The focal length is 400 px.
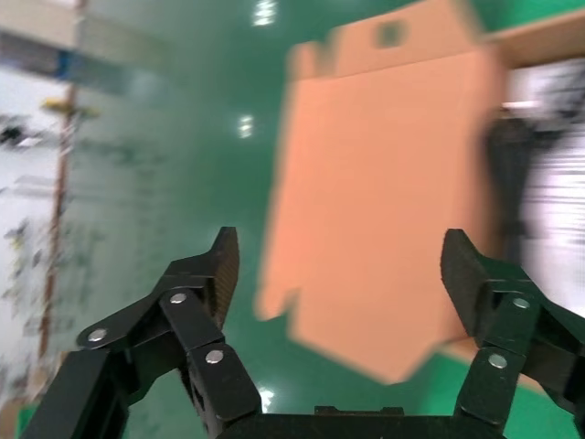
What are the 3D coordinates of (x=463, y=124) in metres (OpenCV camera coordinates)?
(0.149, -0.083, 0.338)

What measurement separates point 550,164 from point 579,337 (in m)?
0.25

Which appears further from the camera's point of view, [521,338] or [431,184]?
[431,184]

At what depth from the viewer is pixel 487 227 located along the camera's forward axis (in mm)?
322

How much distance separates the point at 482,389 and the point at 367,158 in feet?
1.20

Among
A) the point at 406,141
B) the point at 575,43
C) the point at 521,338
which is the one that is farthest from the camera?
the point at 406,141

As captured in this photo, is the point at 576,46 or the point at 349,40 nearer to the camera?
the point at 576,46

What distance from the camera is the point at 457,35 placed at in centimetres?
35.1

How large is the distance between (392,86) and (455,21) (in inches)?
3.24

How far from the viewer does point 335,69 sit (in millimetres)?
484

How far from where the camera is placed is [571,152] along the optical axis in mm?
284

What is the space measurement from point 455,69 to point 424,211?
13.1cm

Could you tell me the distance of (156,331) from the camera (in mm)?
111

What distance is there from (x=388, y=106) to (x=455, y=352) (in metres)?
0.25

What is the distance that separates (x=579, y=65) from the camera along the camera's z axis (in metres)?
0.29

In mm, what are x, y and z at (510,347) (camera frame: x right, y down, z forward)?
(52, 30, 91)

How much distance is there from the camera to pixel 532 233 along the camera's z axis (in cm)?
30.0

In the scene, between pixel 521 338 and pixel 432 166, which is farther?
pixel 432 166

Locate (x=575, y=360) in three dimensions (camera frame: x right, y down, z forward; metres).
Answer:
(0.072, 0.036, 0.095)

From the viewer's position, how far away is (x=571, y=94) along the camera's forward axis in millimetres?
288

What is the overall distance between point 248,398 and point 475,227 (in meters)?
0.30

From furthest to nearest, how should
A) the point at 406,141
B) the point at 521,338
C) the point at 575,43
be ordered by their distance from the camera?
1. the point at 406,141
2. the point at 575,43
3. the point at 521,338

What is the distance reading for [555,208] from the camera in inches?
11.43
